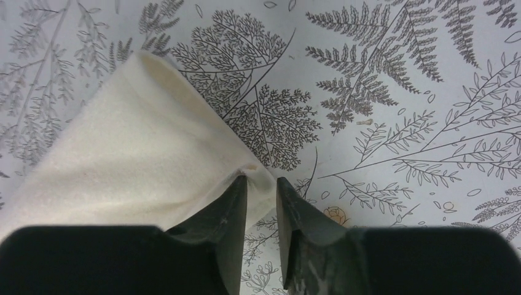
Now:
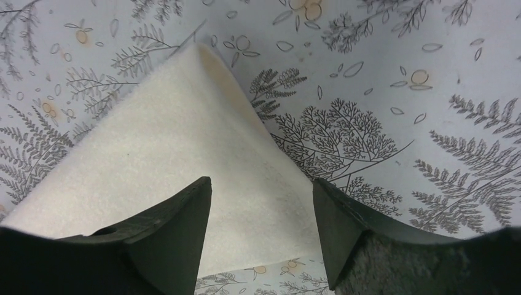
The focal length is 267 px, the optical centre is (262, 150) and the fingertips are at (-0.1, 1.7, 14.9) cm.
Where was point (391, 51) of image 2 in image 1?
out of view
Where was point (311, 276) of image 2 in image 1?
[264, 219]
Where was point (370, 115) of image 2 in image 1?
[249, 17]
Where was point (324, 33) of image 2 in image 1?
out of view
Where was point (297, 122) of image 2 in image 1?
[190, 48]
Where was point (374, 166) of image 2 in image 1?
[273, 69]
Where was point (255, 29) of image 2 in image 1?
out of view
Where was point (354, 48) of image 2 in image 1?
out of view
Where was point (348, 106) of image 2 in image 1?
[228, 14]
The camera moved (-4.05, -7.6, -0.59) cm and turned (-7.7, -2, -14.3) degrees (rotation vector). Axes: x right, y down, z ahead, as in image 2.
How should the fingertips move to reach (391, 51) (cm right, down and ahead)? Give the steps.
In image 1: out of view, so can't triangulate
Depth ≈ 13.2 cm
Right of the camera = (x − centre x) × depth / focal length = (391 − 262) × 13.2 / 267 = 6.4 cm
Down from the camera = (y − centre y) × depth / focal length = (51 − 150) × 13.2 / 267 = -4.9 cm
From the fingertips = (right, down, depth) − fingertips = (6.4, -4.9, 13.2) − (-0.1, 1.7, 14.9) = (6.5, -6.6, -1.7) cm
Between the fingers? no
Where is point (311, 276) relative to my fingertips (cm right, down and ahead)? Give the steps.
In image 1: (264, 219)
Lens distortion: small
With the camera's turn undone = (264, 219) rotated by (7.7, 2, 14.3) degrees = (261, 182)
Shift in y = 182 − 276 = -94 px
Pixels from centre = 182 − 150 = 32 px
Depth = (focal length × move down − pixels from centre × move ahead) / shift = (267 × (-7.6) − 32 × (-0.59)) / (-94) = (-2029.2 − (-18.88)) / (-94) = -2010.32 / (-94) = 21.4 cm
Right of the camera = (x − centre x) × depth / focal length = (311 − 262) × 21.4 / 267 = 3.9 cm
Down from the camera = (y − centre y) × depth / focal length = (276 − 150) × 21.4 / 267 = 10.1 cm
From the fingertips = (right, down, depth) − fingertips = (3.9, 10.1, 21.4) − (-0.1, 1.7, 14.9) = (4.0, 8.4, 6.5) cm
Between the fingers? no
